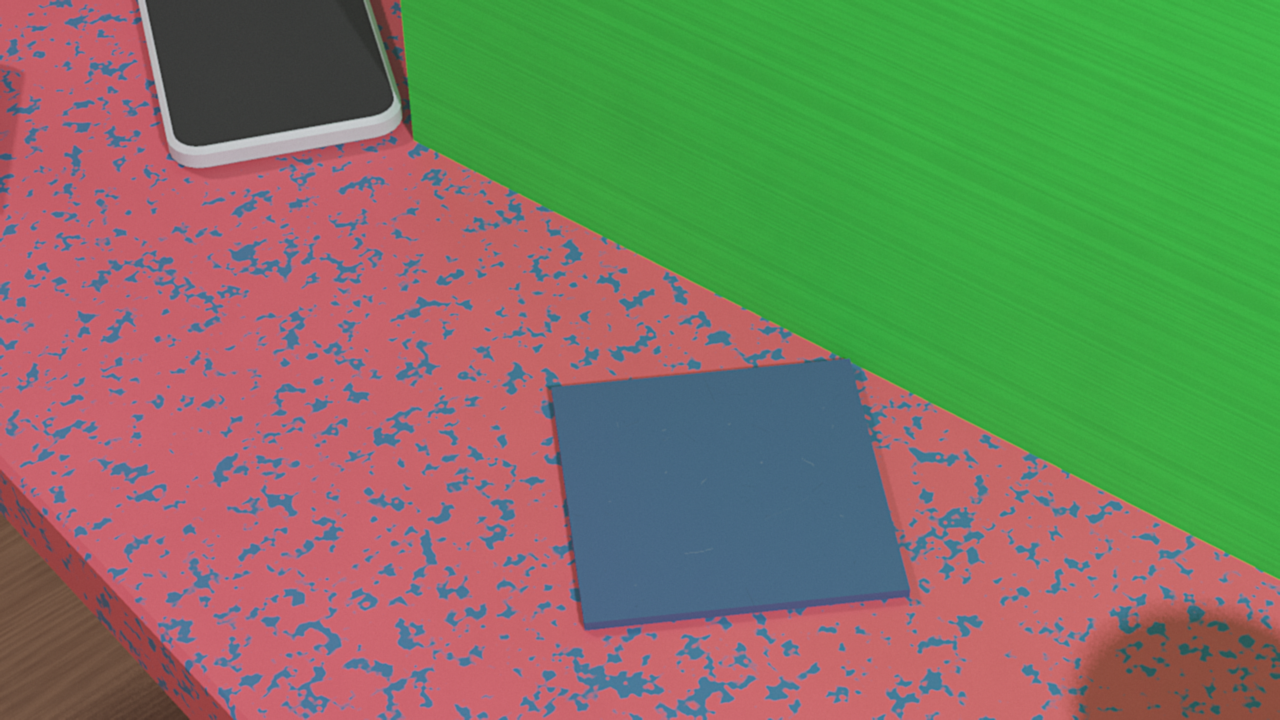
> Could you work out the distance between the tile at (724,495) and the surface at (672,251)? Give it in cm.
Somewhere around 9.0 cm.
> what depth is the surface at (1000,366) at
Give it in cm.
Estimated at 64.0 cm.
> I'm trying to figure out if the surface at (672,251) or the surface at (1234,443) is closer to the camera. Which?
The surface at (1234,443) is nearer the lens.
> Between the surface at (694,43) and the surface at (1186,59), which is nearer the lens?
It looks like the surface at (1186,59) is nearer.
